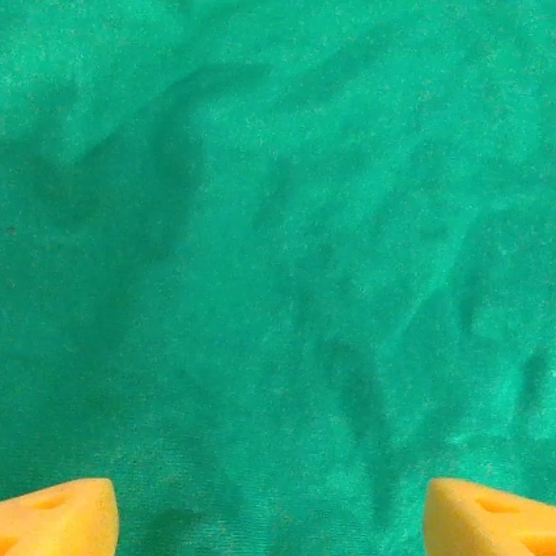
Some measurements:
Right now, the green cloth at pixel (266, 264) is 7 centimeters from the gripper tips.
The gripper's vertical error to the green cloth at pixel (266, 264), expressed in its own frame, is 2 centimeters up.
